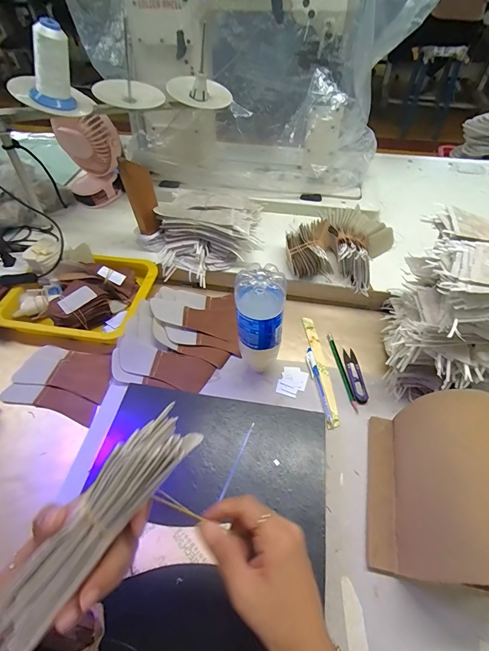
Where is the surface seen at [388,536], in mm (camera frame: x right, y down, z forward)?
(171, 250, 398)

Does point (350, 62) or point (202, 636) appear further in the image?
point (350, 62)

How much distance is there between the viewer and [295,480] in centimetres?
43.0

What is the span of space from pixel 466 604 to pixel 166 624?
32.2 centimetres

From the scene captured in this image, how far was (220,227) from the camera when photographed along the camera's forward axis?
2.065 feet

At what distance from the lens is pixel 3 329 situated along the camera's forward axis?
1.952 feet

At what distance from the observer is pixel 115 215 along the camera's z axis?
0.757 m

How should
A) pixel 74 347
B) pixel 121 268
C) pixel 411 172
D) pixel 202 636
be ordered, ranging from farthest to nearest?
pixel 411 172 → pixel 121 268 → pixel 74 347 → pixel 202 636

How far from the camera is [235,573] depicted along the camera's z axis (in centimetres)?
25.1

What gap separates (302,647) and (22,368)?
1.771 feet

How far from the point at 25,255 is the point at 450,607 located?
2.654ft

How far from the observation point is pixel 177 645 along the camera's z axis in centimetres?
33.8

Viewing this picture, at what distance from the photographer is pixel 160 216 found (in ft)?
2.157

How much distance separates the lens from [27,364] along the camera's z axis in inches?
22.10

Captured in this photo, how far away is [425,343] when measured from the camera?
448 mm

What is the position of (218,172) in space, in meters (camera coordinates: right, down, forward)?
(-0.061, -0.359, 0.789)

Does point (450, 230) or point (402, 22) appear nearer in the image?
point (450, 230)

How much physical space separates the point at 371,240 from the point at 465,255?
0.263 metres

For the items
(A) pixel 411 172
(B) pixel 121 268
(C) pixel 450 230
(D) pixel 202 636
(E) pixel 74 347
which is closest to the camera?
(D) pixel 202 636

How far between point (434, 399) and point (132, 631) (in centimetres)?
41.4

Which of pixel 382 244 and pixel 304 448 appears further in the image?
pixel 382 244

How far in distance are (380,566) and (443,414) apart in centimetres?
18.7

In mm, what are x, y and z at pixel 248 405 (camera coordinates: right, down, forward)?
(6, 118, 497)
